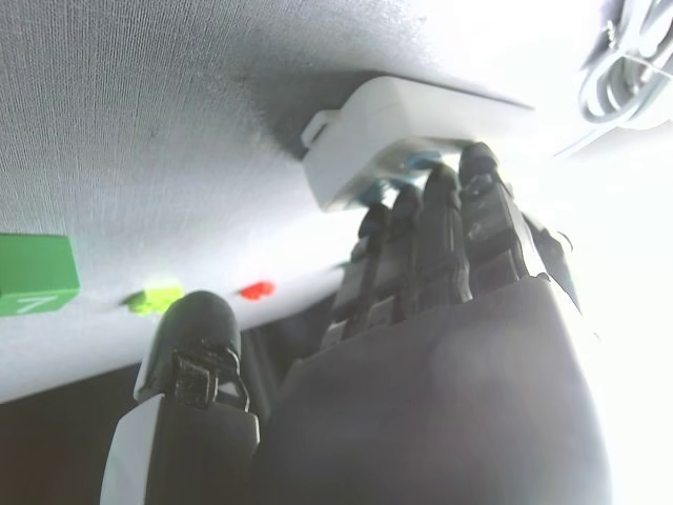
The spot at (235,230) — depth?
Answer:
8.8 inches
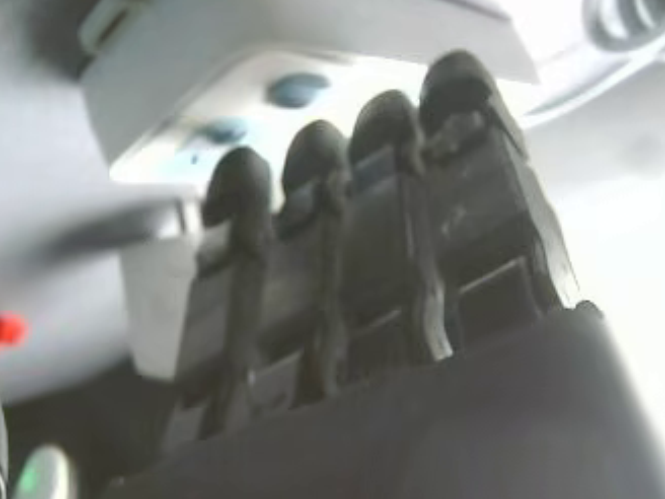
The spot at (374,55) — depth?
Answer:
6.4 inches
